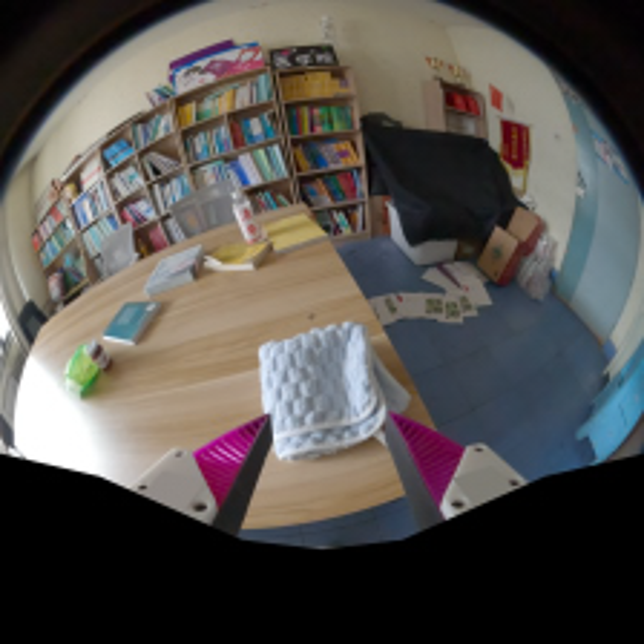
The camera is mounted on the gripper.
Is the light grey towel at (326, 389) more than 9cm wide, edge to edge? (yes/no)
Yes

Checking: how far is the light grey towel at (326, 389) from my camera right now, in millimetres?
348

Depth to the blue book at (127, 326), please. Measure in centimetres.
62.7

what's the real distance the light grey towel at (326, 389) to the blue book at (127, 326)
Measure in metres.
0.695

